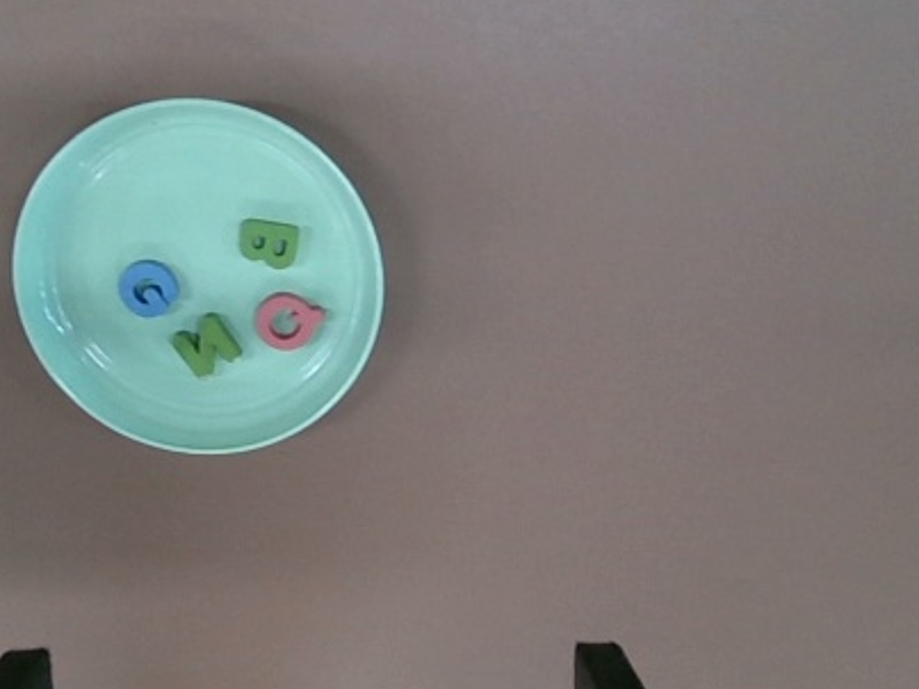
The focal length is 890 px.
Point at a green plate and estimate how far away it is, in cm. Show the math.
Pixel: (172, 222)
Endpoints: (14, 277), (381, 277)
Apparent size = 381 - 14 = 367 px
True size ~ 19.6 cm
Depth = focal length * true size / apparent size = 890 * 19.6 / 367 = 47.5 cm
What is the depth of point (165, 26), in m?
0.452
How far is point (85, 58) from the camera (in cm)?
45.7
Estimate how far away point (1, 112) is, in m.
0.467
